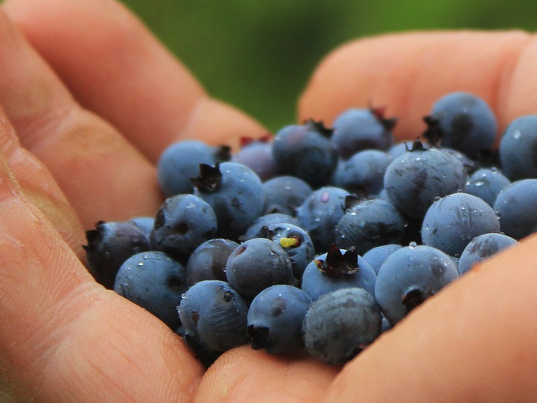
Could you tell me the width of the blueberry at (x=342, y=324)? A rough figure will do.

roughly 0.01 meters

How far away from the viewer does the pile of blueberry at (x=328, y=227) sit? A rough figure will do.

Roughly 0.19 meters from the viewpoint.

